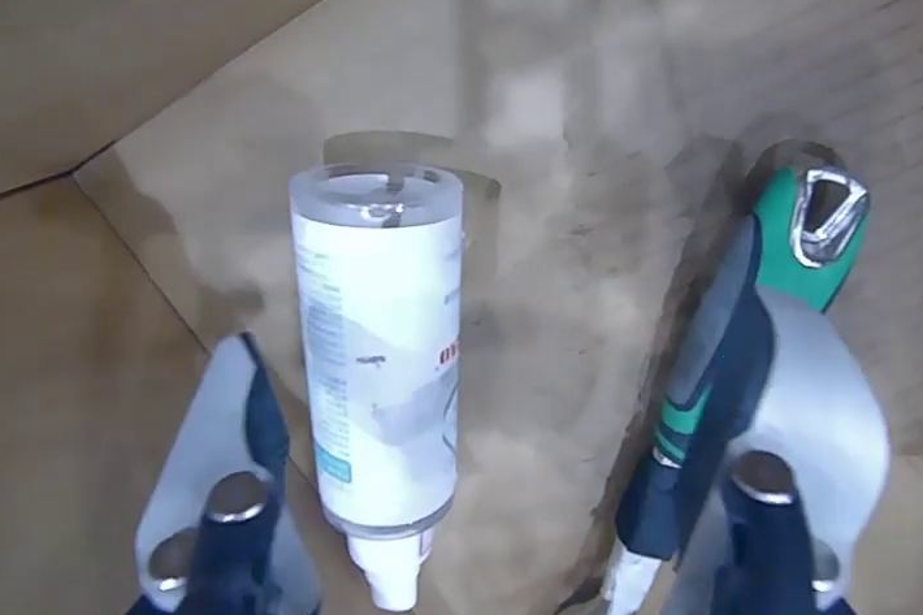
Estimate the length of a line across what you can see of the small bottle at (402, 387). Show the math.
Actual size ≈ 3.7 cm
Endpoints: (308, 387), (456, 387)
Size in the image = 456 - 308 = 148 px
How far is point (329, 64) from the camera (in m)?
0.157
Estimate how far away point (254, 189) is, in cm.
17.1
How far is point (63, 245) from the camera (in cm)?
16.2
